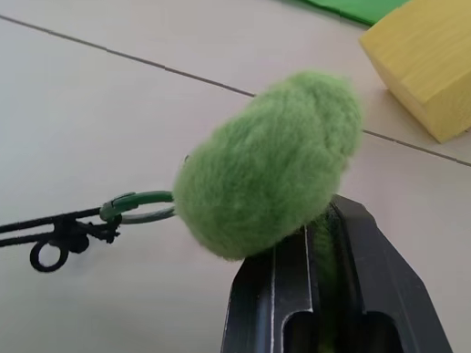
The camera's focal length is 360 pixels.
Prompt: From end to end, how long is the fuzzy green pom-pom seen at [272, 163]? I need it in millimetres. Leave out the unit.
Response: 41

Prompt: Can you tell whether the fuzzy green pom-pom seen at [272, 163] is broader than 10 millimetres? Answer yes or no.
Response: Yes

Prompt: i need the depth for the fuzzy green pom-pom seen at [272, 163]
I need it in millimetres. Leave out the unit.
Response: 63

